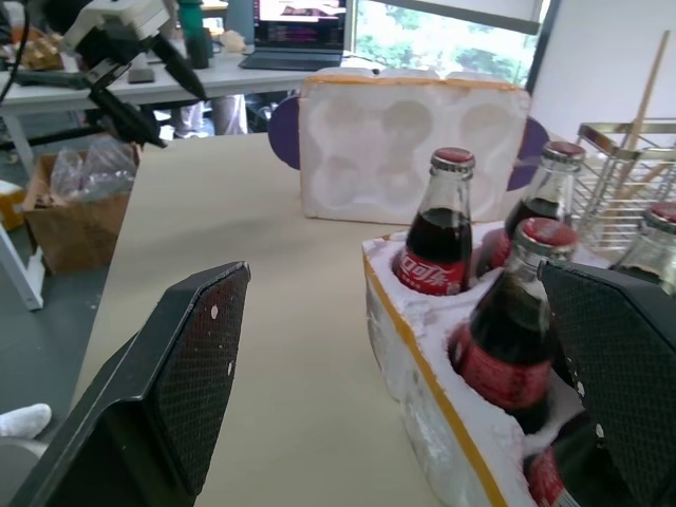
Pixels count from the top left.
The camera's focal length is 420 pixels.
Tell me: the spot at pixel (343, 222) or the spot at pixel (564, 190), which is nearer the camera?
the spot at pixel (564, 190)
Tell me: the spot at pixel (145, 372) or the spot at pixel (346, 161), which is nearer the camera?
the spot at pixel (145, 372)
Tell me: the spot at pixel (507, 144) or the spot at pixel (428, 319), which is nearer the camera?
the spot at pixel (428, 319)
Estimate the distance from the camera to the spot at pixel (375, 115).
47.0 centimetres
If you measured straight from the spot at pixel (564, 190) to the spot at pixel (145, 372) with a ruler, what would you get?
30.7 centimetres
Judging from the image, how far is the spot at pixel (375, 115) from the spot at pixel (428, 319)?
28.8 centimetres
